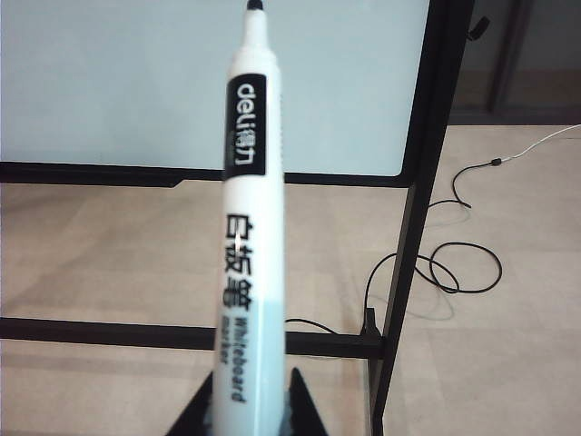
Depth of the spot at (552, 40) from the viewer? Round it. 187 cm.
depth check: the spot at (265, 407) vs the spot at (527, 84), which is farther The spot at (527, 84).
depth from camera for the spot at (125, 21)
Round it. 42 cm.
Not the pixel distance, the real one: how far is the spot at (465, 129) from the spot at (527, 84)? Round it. 36 cm.
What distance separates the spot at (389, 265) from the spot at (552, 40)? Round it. 140 cm.
